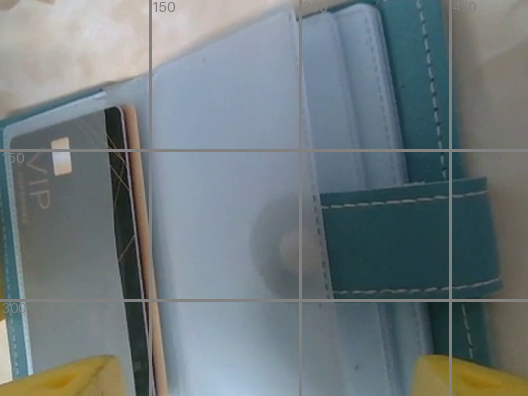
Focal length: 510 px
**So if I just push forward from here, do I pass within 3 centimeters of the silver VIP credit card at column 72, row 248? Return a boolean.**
False

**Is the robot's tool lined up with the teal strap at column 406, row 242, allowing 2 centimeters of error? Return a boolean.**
False

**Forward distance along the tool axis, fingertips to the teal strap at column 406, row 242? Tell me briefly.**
Estimated 1.6 centimeters.

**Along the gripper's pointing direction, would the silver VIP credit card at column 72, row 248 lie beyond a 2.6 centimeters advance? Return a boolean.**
True

